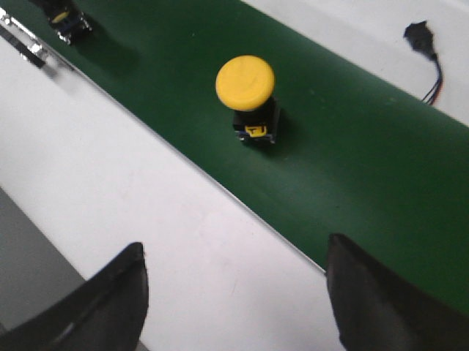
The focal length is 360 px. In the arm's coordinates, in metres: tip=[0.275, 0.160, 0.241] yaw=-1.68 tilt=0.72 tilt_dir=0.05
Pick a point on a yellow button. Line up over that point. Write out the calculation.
Yellow button: pixel (245, 83)
Going straight down, the gripper lands at: (275, 285)
Gap right in the picture ≈ -0.004 m
Gap up in the picture ≈ 0.110 m
Picture right, in the arm's axes = (cos(yaw), sin(yaw)) = (cos(-1.68), sin(-1.68)) = (-0.109, -0.994)
Picture up, in the arm's axes = (-sin(yaw), cos(yaw)) = (0.994, -0.109)
Move = gap right · picture right + gap up · picture up = -0.004 · (-0.109, -0.994) + 0.110 · (0.994, -0.109) = (0.110, -0.008) m
Goal = tip + move = (0.275, 0.160) + (0.110, -0.008) = (0.385, 0.152) m
Distance to move = √(0.110² + (-0.008)²) = 0.110 m
Lined up to begin with (within 0.02 m)? 0.110 ≥ 0.02, so no
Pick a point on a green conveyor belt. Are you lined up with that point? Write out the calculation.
Green conveyor belt: pixel (367, 164)
Going straight down, the gripper lands at: (275, 285)
Gap right in the picture ≈ 0.076 m
Gap up in the picture ≈ 0.083 m
Picture right, in the arm's axes = (cos(yaw), sin(yaw)) = (cos(-1.68), sin(-1.68)) = (-0.109, -0.994)
Picture up, in the arm's axes = (-sin(yaw), cos(yaw)) = (0.994, -0.109)
Move = gap right · picture right + gap up · picture up = 0.076 · (-0.109, -0.994) + 0.083 · (0.994, -0.109) = (0.074, -0.085) m
Goal = tip + move = (0.275, 0.160) + (0.074, -0.085) = (0.349, 0.075) m
Distance to move = √(0.074² + (-0.085)²) = 0.113 m
Lined up (within 0.02 m)? 0.113 ≥ 0.02, so no
